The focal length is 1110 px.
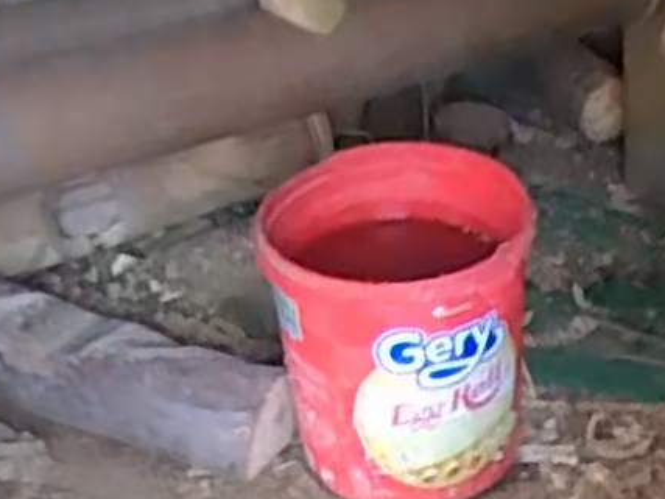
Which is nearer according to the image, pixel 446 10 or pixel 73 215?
pixel 446 10

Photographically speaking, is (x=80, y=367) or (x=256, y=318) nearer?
(x=80, y=367)

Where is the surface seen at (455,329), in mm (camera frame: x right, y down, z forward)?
(60, 39, 542)

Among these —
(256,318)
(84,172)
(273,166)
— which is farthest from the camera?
(273,166)

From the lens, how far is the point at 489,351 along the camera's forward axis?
56.0 centimetres

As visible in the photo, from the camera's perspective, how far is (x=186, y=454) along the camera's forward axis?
63.7 centimetres

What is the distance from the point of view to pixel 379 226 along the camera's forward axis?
2.146 feet

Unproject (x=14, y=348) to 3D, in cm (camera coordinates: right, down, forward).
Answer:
(-18.5, 5.9, 67.2)

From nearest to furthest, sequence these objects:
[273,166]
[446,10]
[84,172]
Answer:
[84,172]
[446,10]
[273,166]

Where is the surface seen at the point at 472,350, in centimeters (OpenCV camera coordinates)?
(7.1, 5.1, 55.4)

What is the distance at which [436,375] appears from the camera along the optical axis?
0.556 metres

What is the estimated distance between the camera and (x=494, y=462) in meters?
0.620

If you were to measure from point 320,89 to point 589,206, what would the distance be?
0.345m

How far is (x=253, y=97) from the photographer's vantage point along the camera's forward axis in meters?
0.590

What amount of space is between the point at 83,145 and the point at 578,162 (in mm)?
513

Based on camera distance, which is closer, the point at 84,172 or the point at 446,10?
the point at 84,172

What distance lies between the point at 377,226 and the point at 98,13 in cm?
18.7

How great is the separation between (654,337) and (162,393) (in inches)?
12.36

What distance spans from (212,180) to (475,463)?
33.4cm

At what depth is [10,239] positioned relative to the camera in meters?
0.776

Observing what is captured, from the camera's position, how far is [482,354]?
0.560 meters

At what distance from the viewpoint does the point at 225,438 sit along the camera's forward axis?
24.54 inches

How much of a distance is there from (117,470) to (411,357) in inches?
8.22
